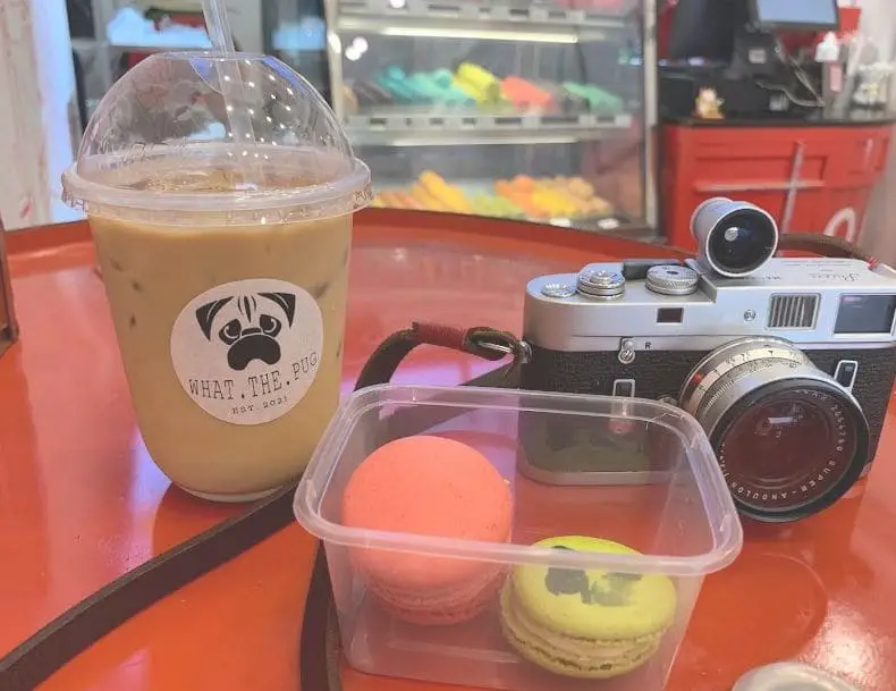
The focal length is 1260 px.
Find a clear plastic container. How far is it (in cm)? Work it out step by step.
Location: (543, 505)
Edges: (312, 532), (730, 502)
Span in pixels = √((730 − 312)² + (532 − 502)²) = 419 px
Real span ≈ 13.2 cm
Depth = focal length × real span ÷ span in pixels = 1260 × 13.2 ÷ 419 = 39.7 cm
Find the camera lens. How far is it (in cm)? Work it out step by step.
Location: (777, 427)
Edges: (713, 352), (836, 499)
Span in pixels = √((836 − 713)² + (499 − 352)²) = 192 px
Real span ≈ 6.1 cm
Depth = focal length × real span ÷ span in pixels = 1260 × 6.1 ÷ 192 = 40.0 cm
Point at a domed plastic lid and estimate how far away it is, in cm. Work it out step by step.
Location: (214, 145)
Edges: (83, 141), (353, 152)
Span in pixels = √((353 − 83)² + (152 − 141)²) = 270 px
Real span ≈ 8.4 cm
Depth = focal length × real span ÷ span in pixels = 1260 × 8.4 ÷ 270 = 39.2 cm
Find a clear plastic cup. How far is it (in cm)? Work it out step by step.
Location: (222, 260)
Edges: (202, 56), (246, 498)
Span in pixels = √((246 − 202)² + (498 − 56)²) = 444 px
Real span ≈ 13.4 cm
Depth = focal length × real span ÷ span in pixels = 1260 × 13.4 ÷ 444 = 38.0 cm
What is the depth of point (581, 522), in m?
0.410
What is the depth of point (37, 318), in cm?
54.8
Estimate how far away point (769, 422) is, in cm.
40.7
